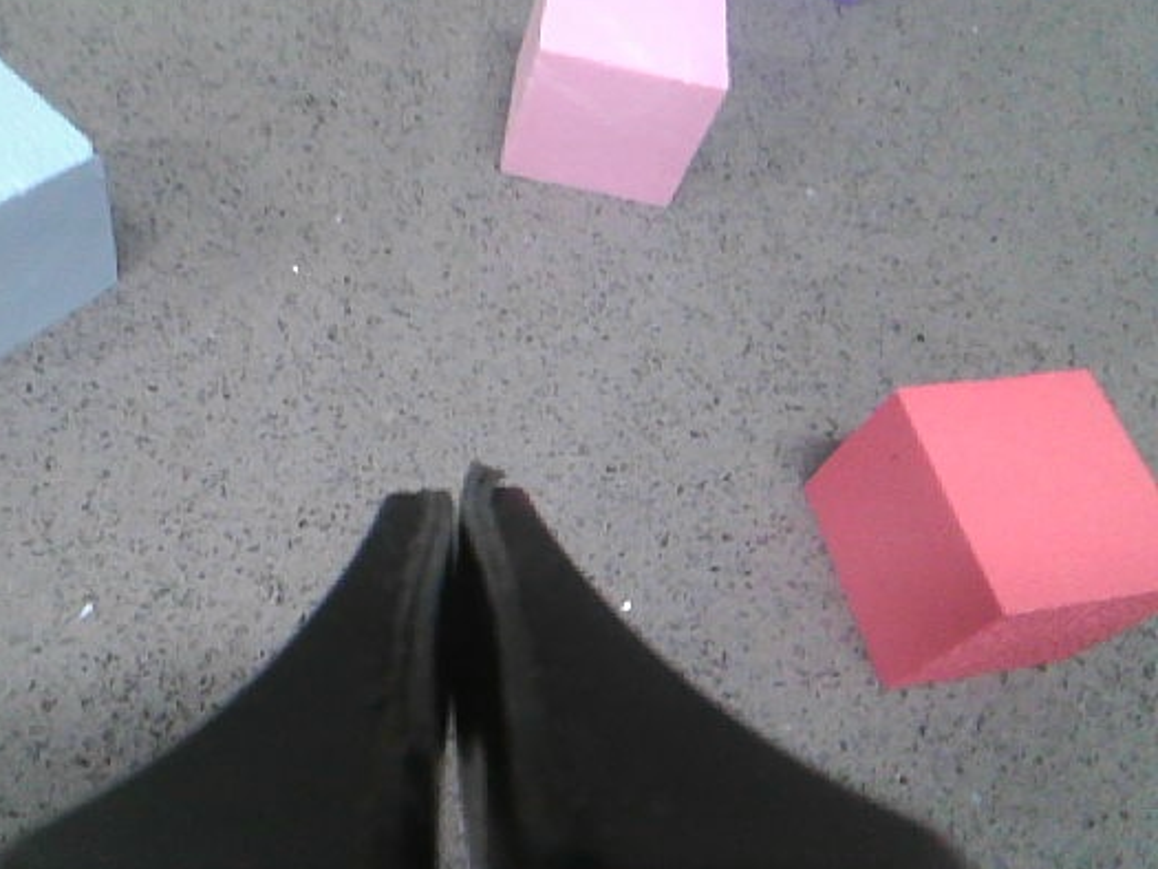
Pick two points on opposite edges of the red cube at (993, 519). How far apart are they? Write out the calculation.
Actual span: about 8.3 cm
Edges: (939, 384), (1049, 660)
Span in the image = sqrt((1049 - 939)^2 + (660 - 384)^2) = 297 px
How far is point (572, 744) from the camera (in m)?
0.069
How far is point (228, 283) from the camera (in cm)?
34.2
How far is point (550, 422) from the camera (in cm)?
33.1
